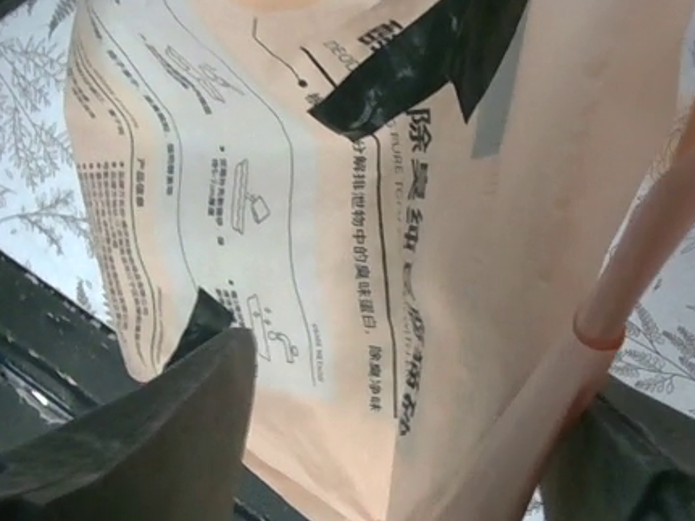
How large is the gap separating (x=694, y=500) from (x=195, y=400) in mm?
70

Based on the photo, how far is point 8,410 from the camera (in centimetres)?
43.8

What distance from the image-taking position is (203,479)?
111 mm

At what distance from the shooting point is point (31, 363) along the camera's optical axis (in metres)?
0.429

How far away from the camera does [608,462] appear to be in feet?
0.289

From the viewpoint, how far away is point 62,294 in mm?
414

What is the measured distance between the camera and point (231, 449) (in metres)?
0.128

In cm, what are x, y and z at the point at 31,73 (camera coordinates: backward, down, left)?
(-39.4, -10.3, 17.4)

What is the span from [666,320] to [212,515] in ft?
0.804

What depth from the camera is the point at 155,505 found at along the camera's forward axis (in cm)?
9.0

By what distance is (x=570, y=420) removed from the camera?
10.8cm

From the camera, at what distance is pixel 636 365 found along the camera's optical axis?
0.307m

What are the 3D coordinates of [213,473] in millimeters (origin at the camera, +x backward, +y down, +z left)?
(-117, 35, 22)

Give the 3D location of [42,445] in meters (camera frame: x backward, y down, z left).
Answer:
(-0.086, 0.022, 0.037)

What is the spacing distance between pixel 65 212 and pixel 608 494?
1.222ft
